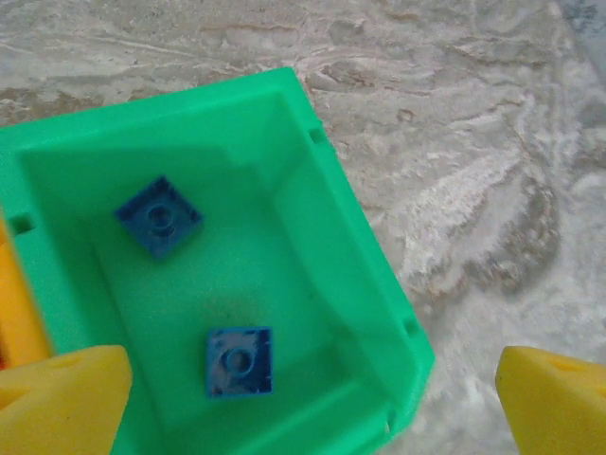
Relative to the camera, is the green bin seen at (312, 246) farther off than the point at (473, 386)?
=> no
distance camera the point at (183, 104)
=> Around 14.5 cm.
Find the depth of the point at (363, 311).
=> The point at (363, 311) sits about 17.1 cm away.
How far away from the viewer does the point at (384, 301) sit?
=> Somewhere near 15.1 cm.
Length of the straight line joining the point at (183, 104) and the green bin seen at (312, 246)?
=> Roughly 9.2 cm.
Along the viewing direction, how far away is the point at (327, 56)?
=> Depth: 26.9 cm.
